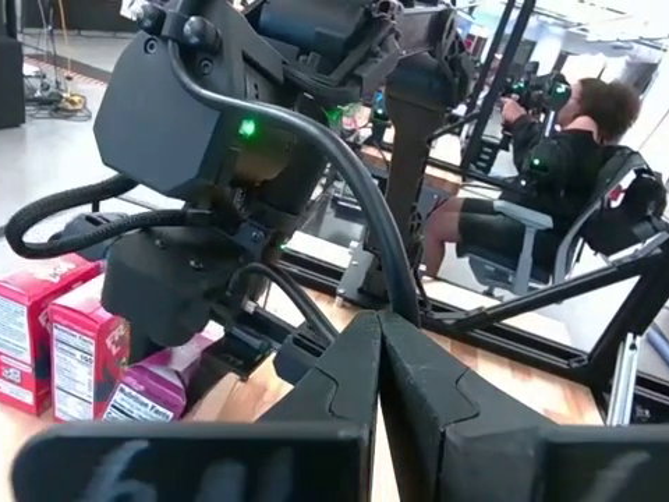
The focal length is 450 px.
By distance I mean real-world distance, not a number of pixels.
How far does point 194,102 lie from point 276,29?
96 millimetres

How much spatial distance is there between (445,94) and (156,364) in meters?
0.356

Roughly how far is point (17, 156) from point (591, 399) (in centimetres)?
326.6

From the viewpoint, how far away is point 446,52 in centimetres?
40.8

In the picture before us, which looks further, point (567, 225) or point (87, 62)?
point (87, 62)

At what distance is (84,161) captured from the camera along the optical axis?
9.744 ft

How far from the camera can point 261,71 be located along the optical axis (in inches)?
7.72

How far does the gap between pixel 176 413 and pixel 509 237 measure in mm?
1983

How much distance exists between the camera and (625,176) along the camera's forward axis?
193.1cm

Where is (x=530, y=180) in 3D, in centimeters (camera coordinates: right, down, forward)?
(85.0, -30.5, 194.6)

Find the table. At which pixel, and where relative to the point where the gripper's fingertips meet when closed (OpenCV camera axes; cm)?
(257, 396), offset (-10.0, 14.7, 40.6)

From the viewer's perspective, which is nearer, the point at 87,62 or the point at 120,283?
the point at 120,283

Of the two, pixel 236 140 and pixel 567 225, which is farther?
pixel 567 225

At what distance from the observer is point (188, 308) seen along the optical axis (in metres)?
0.199

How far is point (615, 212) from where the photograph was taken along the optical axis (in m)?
2.042

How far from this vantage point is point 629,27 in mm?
3541

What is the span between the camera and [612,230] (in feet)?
6.740

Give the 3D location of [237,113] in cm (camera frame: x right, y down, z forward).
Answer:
(-3.6, -5.0, 16.6)
